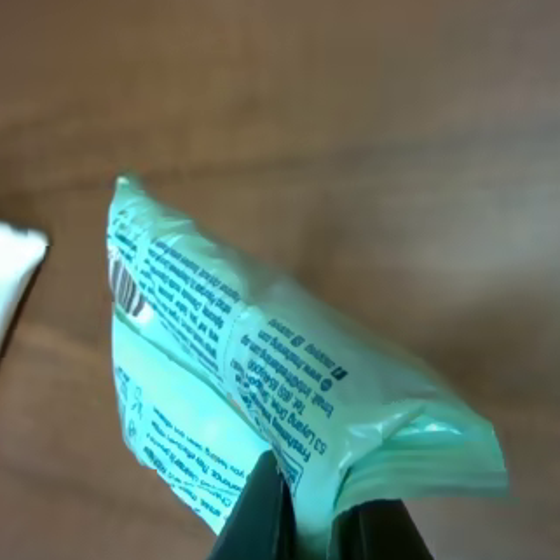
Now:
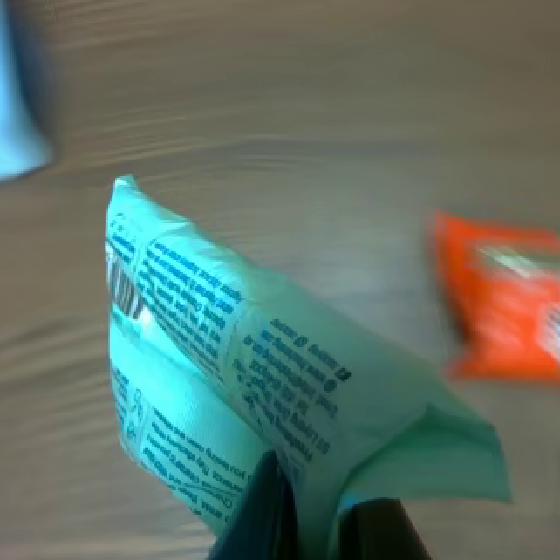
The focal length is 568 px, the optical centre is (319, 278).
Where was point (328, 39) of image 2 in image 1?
out of view
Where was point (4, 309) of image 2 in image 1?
[207, 93]
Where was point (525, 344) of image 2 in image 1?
out of view
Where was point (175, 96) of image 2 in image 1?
out of view
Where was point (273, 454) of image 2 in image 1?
on the gripper
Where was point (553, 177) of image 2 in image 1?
out of view
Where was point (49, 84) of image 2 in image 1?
out of view
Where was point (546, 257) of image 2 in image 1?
out of view
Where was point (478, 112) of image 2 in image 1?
out of view
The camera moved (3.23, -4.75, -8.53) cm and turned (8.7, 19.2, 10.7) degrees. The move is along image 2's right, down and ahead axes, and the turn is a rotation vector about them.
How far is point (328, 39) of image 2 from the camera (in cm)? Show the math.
In image 1: out of view, so can't triangulate
Depth by eye ≈ 36.3 cm
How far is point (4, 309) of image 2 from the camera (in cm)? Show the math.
In image 1: (207, 93)
Lens distortion: small
Corrected for the turn = (207, 93) rotated by (-8.7, -19.2, -10.7) degrees = (-34, 211)
Disparity in y = 211 - 309 = -98 px
Pixels from centre = 211 - 278 = -67 px
Depth = (focal length * move down - pixels from centre * move ahead) / disparity = (568 * (-4.75) - (-67) * (-8.53)) / (-98) = (-2698 - 571.51) / (-98) = -3269.51 / (-98) = 33.4 cm
